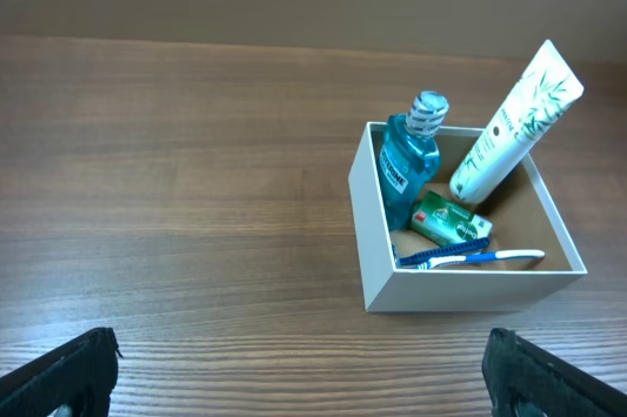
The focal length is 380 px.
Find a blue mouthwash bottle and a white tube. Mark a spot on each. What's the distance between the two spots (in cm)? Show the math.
Blue mouthwash bottle: pixel (408, 157), depth ~ 37.2 cm
White tube: pixel (546, 89), depth ~ 34.7 cm
Gap across the image ~ 13.4 cm
Depth gap = 37.2 - 34.7 = 2.5 cm
Distance = sqrt(gap across the image**2 + depth gap**2) = sqrt(13.4**2 + 2.5**2) = 13.6 cm
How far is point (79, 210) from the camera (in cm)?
43.9
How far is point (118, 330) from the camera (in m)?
0.370
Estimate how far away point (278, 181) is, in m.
0.494
